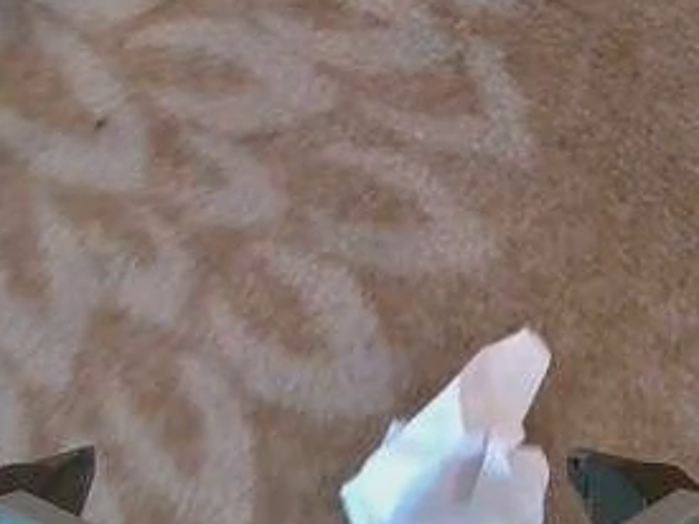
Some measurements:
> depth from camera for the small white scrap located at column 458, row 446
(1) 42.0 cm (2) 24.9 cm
2
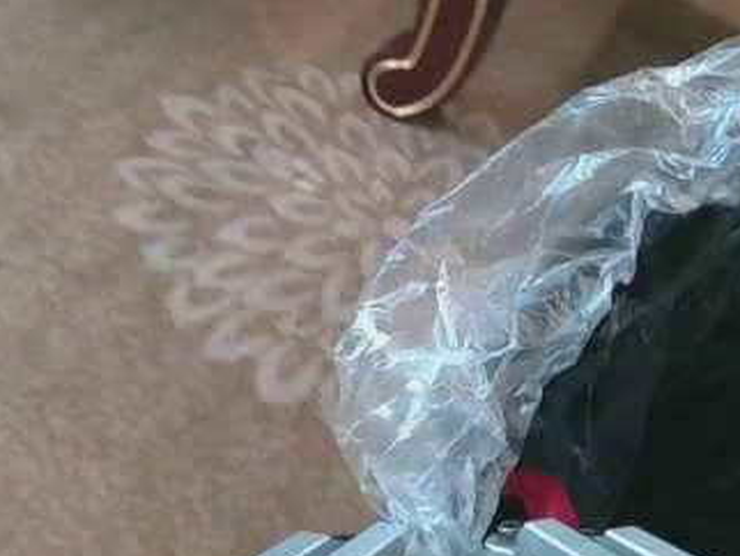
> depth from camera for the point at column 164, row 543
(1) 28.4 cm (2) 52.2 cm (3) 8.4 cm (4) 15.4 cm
2
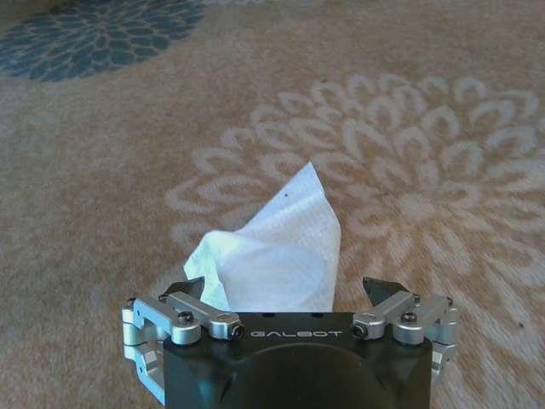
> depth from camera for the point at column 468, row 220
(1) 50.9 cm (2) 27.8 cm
2
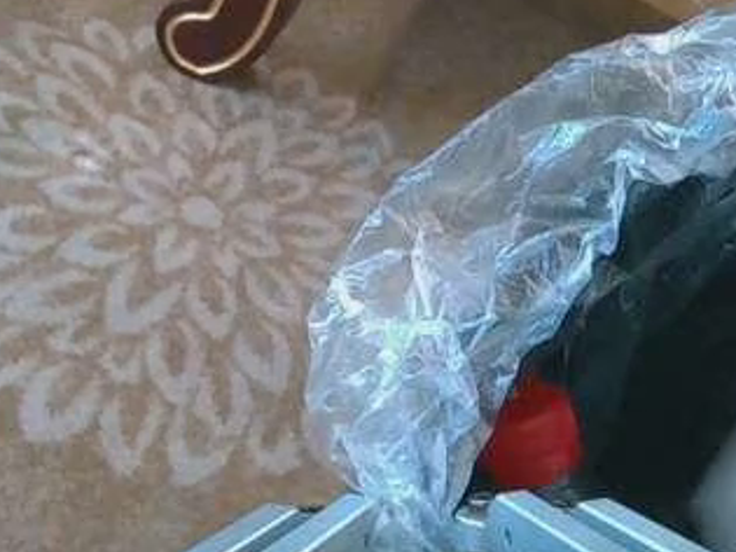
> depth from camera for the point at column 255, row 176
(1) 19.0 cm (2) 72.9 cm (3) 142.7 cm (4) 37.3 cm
2
